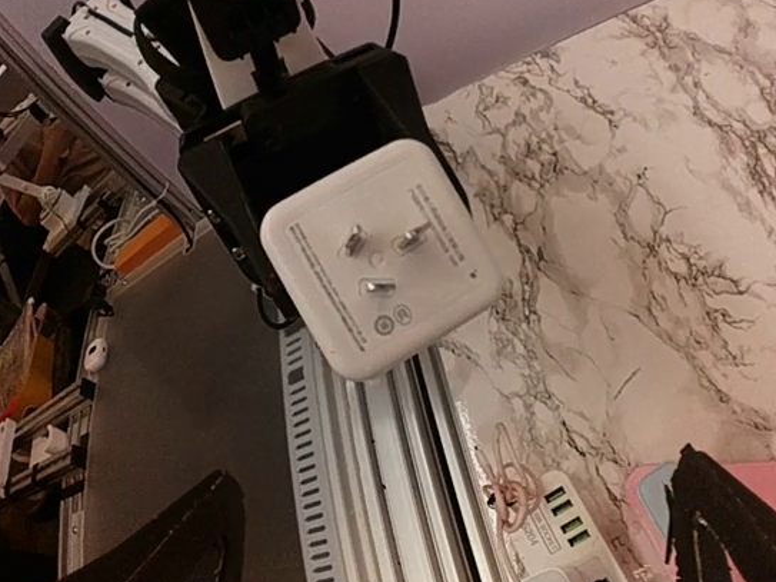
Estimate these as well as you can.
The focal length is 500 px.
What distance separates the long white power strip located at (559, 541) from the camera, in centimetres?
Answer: The long white power strip located at (559, 541) sits about 24.8 cm away.
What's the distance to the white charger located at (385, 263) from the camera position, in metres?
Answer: The camera is 0.136 m from the white charger located at (385, 263).
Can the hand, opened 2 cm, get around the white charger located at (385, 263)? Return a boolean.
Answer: False
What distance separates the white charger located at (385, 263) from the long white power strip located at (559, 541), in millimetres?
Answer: Approximately 215 mm.
